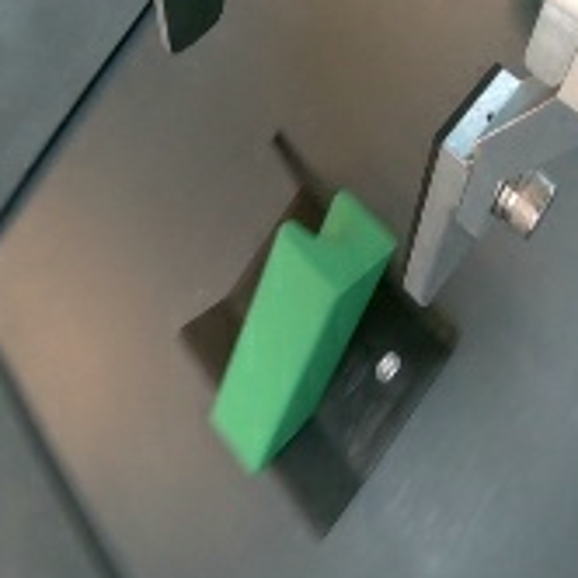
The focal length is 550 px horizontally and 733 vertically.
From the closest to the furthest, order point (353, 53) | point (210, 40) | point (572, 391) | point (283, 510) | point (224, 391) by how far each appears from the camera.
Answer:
point (224, 391) → point (572, 391) → point (283, 510) → point (353, 53) → point (210, 40)

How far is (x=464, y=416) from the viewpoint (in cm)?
31.7

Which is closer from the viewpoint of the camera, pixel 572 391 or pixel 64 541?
pixel 572 391

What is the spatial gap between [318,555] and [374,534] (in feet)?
0.112

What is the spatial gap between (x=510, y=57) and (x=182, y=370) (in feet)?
0.844

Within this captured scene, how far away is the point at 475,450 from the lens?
1.029 feet

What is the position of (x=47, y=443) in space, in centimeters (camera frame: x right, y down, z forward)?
(-16.8, 8.1, 37.8)

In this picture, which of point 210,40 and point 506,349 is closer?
point 506,349

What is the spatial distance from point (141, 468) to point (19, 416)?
0.316ft

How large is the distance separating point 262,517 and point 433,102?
221 mm

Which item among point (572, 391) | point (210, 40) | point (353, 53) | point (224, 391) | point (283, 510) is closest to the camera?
point (224, 391)

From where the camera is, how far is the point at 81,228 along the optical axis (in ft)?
1.291

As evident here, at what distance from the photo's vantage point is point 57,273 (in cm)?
39.3

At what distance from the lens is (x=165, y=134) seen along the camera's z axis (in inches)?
15.21

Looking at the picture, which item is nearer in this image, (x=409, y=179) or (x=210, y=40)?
(x=409, y=179)

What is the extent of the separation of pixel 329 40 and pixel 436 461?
0.214m

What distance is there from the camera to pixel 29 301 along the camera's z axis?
39.6 centimetres

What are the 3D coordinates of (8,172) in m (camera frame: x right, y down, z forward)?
(-0.212, -0.066, 0.398)

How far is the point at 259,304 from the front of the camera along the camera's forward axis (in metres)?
0.254

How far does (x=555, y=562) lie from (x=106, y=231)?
0.319 meters

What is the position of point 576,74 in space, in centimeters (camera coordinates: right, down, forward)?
(4.8, -2.7, 8.9)

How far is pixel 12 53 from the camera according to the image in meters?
0.377

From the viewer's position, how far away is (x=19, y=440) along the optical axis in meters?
0.369
